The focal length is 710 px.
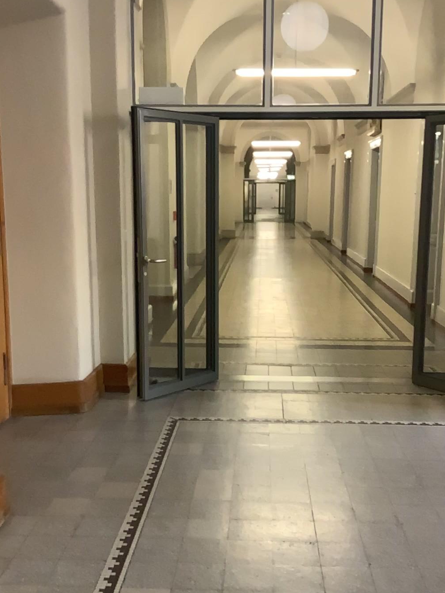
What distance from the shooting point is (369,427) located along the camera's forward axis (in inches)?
180

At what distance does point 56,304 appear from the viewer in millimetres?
4878

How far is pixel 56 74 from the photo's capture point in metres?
4.63

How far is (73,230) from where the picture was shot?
4.90 m

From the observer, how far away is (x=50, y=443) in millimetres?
4305

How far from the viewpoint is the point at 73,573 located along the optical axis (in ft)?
9.33

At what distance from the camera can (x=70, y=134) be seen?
4.82 metres

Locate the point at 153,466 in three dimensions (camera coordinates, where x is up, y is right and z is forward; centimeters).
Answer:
(-95, -38, 393)

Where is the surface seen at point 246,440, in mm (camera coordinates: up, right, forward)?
(-886, 149, 4351)

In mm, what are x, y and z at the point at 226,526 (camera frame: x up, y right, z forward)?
(-1061, 20, 3252)

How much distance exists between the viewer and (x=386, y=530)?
3.21m

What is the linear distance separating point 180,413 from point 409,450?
60.9 inches

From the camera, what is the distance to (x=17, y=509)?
3416 mm
